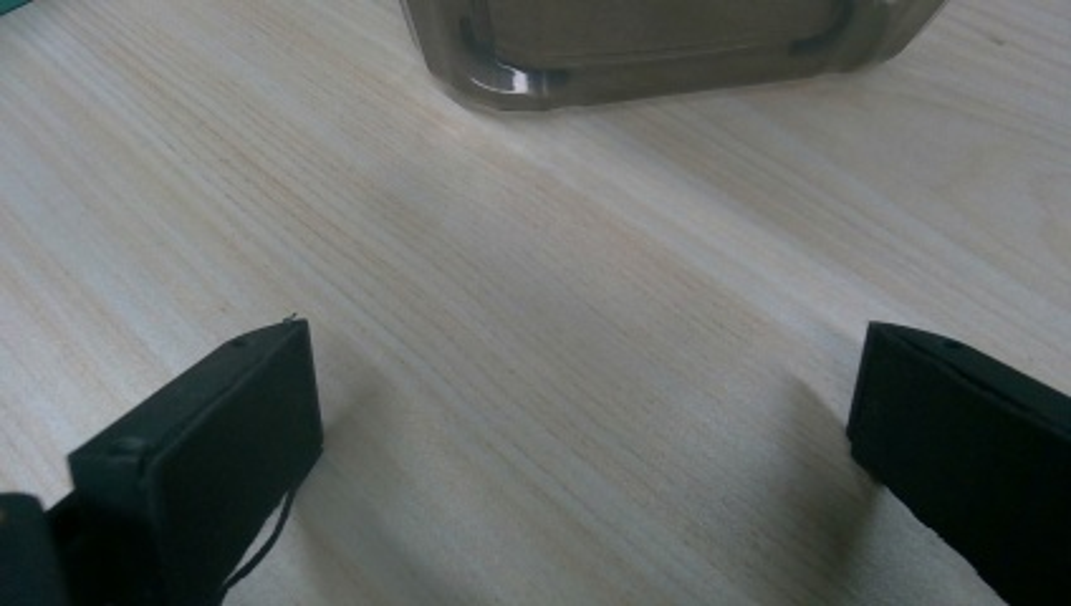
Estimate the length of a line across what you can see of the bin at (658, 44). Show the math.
Real size: about 12.1 cm
Opposite edges: (423, 55), (892, 55)
Apparent size = 892 - 423 = 469 px
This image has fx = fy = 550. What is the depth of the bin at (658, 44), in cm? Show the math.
Distance from the camera = focal length * real size / apparent size = 550 * 12.1 / 469 = 14.2 cm
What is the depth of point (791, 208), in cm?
12.1
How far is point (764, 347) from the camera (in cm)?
10.6
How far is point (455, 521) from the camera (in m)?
0.092
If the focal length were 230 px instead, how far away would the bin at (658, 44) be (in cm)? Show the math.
Distance from the camera = focal length * real size / apparent size = 230 * 12.1 / 469 = 5.9 cm
